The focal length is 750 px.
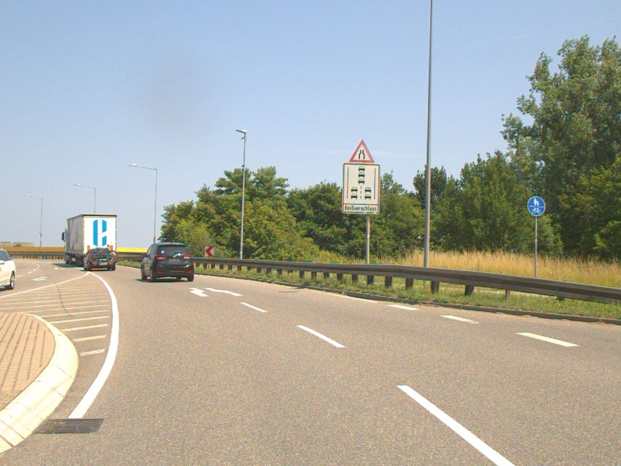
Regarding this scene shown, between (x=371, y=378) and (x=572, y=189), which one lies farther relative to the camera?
(x=572, y=189)

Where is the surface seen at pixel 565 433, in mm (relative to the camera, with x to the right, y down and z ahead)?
(2012, 1513, 5928)

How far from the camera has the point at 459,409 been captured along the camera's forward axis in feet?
22.3

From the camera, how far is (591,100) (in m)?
76.9

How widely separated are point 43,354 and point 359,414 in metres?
4.46

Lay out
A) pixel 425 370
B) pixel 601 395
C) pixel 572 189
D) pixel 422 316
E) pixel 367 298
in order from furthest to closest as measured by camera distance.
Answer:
pixel 572 189
pixel 367 298
pixel 422 316
pixel 425 370
pixel 601 395

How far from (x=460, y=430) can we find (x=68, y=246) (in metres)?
68.8

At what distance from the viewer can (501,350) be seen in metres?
10.3

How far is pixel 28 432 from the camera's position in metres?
5.85

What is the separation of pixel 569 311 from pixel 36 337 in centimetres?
942

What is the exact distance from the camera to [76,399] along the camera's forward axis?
735 cm

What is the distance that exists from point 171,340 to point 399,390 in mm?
5122

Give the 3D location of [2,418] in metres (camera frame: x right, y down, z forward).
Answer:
(-2.41, 1.38, 5.82)

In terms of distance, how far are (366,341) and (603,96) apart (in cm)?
7106

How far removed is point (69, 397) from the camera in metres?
7.46

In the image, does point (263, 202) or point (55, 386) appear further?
point (263, 202)

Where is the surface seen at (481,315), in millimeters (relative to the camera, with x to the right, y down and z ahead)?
(3383, 1554, 14875)

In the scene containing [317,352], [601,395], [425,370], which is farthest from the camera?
[317,352]

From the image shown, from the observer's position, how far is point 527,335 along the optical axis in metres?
11.9

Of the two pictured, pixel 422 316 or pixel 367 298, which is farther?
pixel 367 298

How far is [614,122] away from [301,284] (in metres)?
56.4

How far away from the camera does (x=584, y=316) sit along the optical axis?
13.8m

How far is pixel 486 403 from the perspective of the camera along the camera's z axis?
705cm
